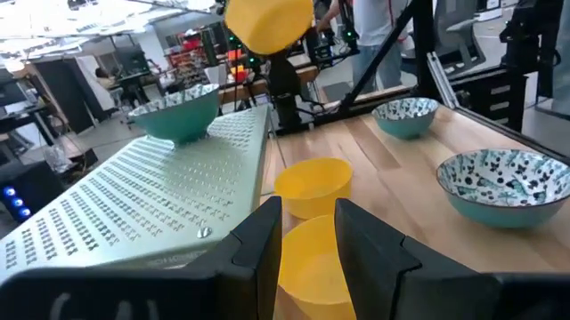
With the point at <374, 195> as zero, what's the depth of the point at <358, 116>?
Answer: 14.5 inches.
Range to the point at <503, 78>?
Answer: 29.8 inches.
The point at <443, 101>: how much farther than the point at <24, 262>?
Answer: 19.8 inches.
Are the camera and the point at <49, 47> more than 91 inches apart? Return a boolean.
Answer: True
What's the z-distance of the point at <28, 143> from the camera?
Answer: 154.4 inches.
Can you measure the point at <28, 143> to the point at <443, 101>?
Answer: 200.1 inches.
